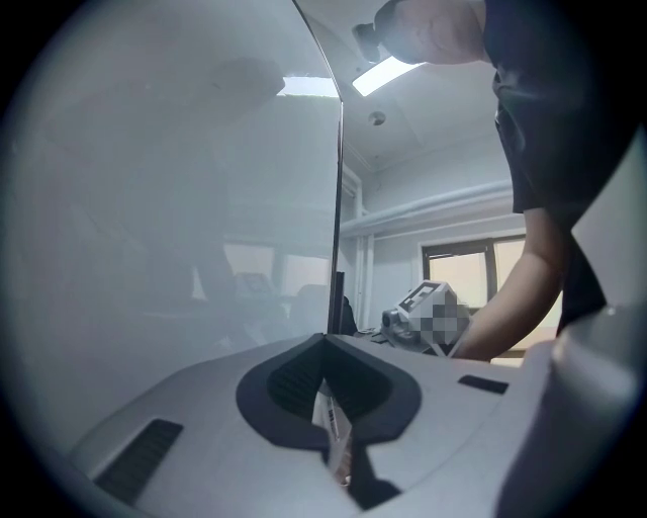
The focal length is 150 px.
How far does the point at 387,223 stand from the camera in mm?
1886

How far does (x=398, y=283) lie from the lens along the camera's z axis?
2.059 meters

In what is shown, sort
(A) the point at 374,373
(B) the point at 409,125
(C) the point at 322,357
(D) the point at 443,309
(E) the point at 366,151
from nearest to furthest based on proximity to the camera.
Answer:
(A) the point at 374,373 < (C) the point at 322,357 < (D) the point at 443,309 < (B) the point at 409,125 < (E) the point at 366,151

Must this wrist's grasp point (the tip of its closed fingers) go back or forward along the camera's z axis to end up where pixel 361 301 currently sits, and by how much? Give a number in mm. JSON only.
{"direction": "forward", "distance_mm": 2128}

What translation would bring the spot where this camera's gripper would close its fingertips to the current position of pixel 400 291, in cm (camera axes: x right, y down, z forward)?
(107.5, 41.5, 190.2)

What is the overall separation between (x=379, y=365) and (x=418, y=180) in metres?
2.497

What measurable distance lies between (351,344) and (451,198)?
1.843m

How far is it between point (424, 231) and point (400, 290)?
0.921 m

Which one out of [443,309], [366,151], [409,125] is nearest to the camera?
[443,309]

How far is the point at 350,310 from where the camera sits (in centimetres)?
223.7

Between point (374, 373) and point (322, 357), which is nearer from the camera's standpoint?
point (374, 373)

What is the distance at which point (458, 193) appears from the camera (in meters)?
1.174

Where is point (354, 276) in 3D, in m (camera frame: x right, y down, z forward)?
(0.495, 0.295, 2.485)

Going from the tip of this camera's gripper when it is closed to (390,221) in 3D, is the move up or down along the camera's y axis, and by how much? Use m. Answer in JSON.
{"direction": "up", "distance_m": 0.536}

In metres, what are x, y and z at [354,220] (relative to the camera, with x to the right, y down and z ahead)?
(0.439, -0.569, 2.176)

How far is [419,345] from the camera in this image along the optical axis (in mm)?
136

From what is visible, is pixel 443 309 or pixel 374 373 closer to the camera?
pixel 374 373

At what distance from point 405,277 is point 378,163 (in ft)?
6.492

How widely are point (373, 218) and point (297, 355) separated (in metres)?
2.054

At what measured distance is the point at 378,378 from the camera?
5.7cm

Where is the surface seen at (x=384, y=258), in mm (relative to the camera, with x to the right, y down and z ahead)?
(940, -6, 2290)

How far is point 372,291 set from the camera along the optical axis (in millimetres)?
2294

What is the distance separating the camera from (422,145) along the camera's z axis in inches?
70.94

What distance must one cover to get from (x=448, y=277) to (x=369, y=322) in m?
1.325

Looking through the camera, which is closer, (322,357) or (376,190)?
(322,357)

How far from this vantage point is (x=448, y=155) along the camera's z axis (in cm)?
154.8

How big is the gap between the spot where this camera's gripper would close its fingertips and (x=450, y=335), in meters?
0.131
